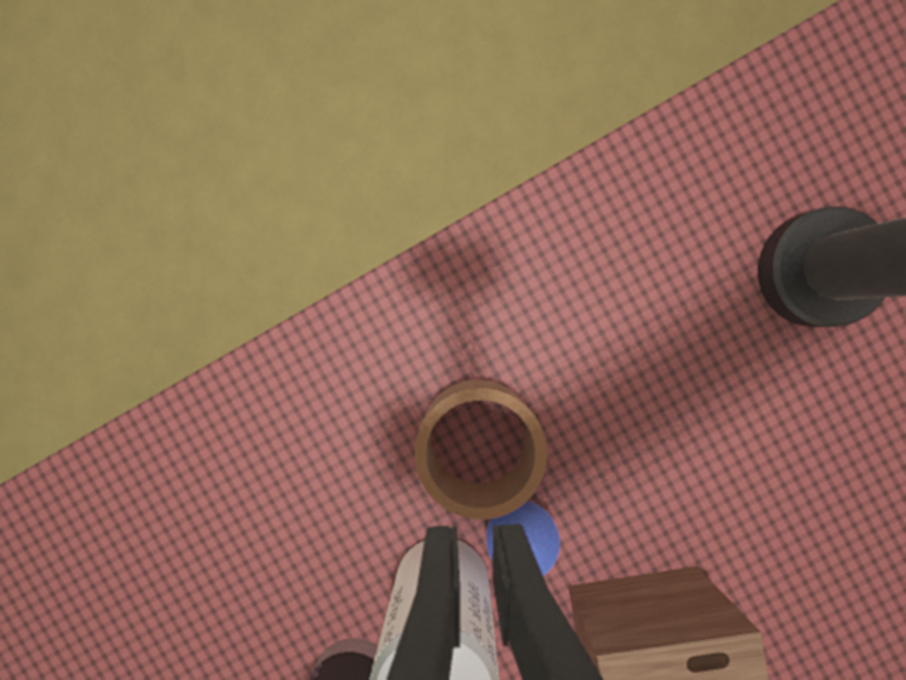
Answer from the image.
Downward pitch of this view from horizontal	88°
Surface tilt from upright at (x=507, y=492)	1°
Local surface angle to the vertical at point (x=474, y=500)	1°
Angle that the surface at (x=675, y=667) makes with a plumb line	90°
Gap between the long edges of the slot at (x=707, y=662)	0.01m
